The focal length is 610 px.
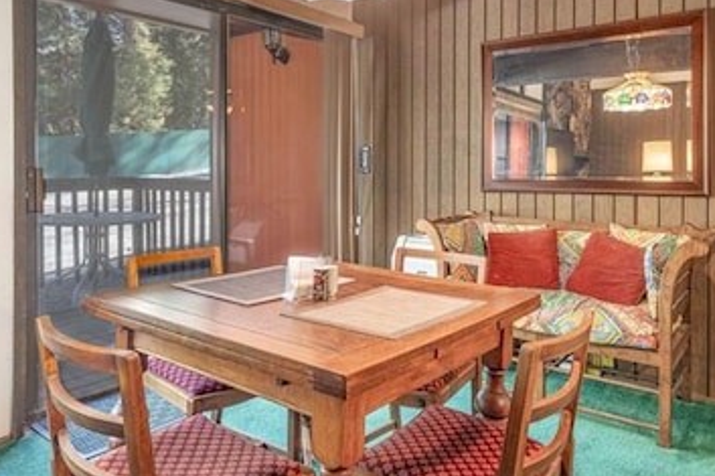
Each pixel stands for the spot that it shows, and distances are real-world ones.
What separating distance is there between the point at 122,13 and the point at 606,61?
2562 mm

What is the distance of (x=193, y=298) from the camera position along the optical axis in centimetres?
184

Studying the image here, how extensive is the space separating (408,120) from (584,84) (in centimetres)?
119

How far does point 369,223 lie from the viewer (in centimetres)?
426

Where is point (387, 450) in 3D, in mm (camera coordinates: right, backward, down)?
(72, -1556, 525)

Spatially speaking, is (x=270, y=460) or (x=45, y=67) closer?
(x=270, y=460)

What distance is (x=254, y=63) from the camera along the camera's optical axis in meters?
3.65

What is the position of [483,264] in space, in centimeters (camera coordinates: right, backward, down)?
(48, -237, 10)

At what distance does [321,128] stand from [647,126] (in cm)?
193

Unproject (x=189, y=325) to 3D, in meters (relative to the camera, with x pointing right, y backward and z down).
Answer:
(-0.43, -1.54, 0.22)

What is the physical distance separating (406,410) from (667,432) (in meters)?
1.11

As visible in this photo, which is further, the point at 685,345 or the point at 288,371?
the point at 685,345

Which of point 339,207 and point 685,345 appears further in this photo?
point 339,207

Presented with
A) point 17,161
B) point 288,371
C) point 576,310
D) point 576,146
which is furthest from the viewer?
point 576,146

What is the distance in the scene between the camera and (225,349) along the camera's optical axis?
56.1 inches

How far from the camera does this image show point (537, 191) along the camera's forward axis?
3.61 metres

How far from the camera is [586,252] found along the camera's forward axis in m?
3.21

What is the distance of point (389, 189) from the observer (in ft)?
14.0

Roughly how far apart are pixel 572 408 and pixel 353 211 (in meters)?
2.87

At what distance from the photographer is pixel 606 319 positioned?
283 centimetres

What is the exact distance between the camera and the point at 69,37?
2.73 meters

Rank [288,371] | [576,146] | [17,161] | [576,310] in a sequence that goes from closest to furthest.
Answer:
[288,371] < [17,161] < [576,310] < [576,146]

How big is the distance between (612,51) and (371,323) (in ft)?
8.16
